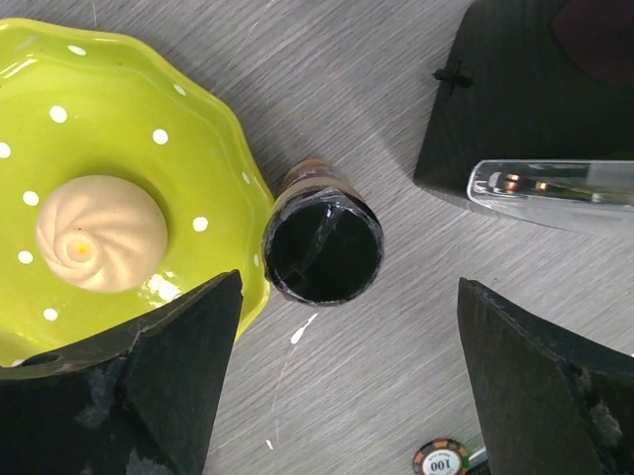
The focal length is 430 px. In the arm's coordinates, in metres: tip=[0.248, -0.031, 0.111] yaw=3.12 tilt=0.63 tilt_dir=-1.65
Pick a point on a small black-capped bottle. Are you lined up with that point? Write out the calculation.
Small black-capped bottle: pixel (322, 247)
Spot straight below the gripper: (347, 287)
Error right in the image ≈ -0.008 m
Error up in the image ≈ 0.016 m
Image right, in the arm's axes = (cos(yaw), sin(yaw)) = (cos(3.12), sin(3.12)) = (-1.000, 0.022)
Image up, in the arm's axes = (-sin(yaw), cos(yaw)) = (-0.022, -1.000)
Move = error right × image right + error up × image up = -0.008 × (-1.000, 0.022) + 0.016 × (-0.022, -1.000) = (0.008, -0.016) m
Goal = tip + move = (0.248, -0.031) + (0.008, -0.016) = (0.256, -0.047) m
Length of the move = √(0.008² + (-0.016)²) = 0.018 m
Lined up (within 0.02 m)? 0.018 < 0.02, so yes
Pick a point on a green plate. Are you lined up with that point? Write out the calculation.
Green plate: pixel (52, 148)
Spot straight below the gripper: (347, 287)
Error right in the image ≈ -0.148 m
Error up in the image ≈ 0.044 m
Image right, in the arm's axes = (cos(yaw), sin(yaw)) = (cos(3.12), sin(3.12)) = (-1.000, 0.022)
Image up, in the arm's axes = (-sin(yaw), cos(yaw)) = (-0.022, -1.000)
Move = error right × image right + error up × image up = -0.148 × (-1.000, 0.022) + 0.044 × (-0.022, -1.000) = (0.147, -0.047) m
Goal = tip + move = (0.248, -0.031) + (0.147, -0.047) = (0.395, -0.078) m
Length of the move = √(0.147² + (-0.047)²) = 0.154 m
Lined up (within 0.02 m)? 0.154 ≥ 0.02, so no
